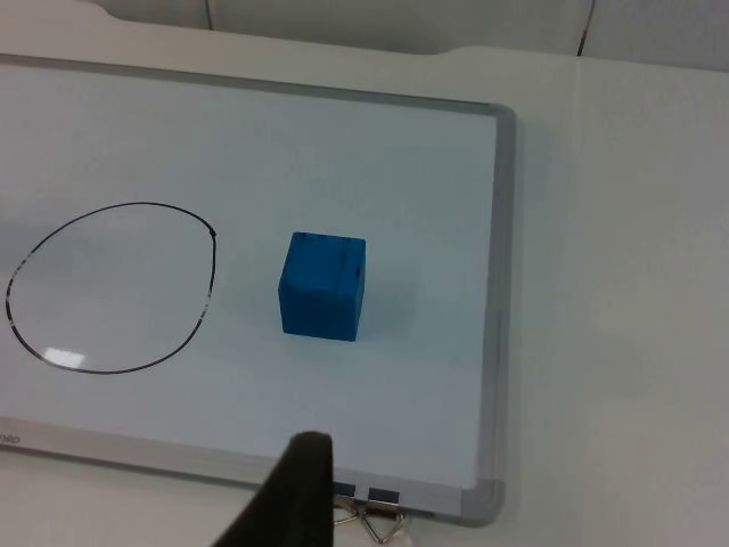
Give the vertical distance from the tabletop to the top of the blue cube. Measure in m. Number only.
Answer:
0.057
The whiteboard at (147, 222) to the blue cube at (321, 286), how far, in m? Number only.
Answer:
0.185
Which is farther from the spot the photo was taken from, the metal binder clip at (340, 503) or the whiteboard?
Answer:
whiteboard
